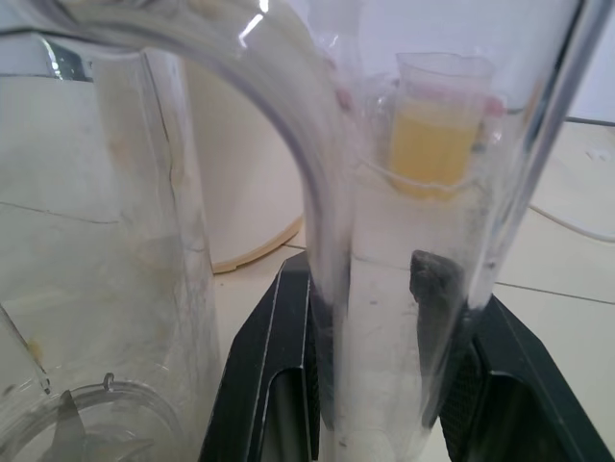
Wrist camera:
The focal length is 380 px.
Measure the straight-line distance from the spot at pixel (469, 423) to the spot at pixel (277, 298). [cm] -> 3.9
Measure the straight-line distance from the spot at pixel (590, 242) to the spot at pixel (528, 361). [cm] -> 26.0
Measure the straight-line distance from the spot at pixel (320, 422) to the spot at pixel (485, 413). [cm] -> 2.8
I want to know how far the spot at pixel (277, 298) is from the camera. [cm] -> 6.9
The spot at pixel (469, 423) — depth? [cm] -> 6.3
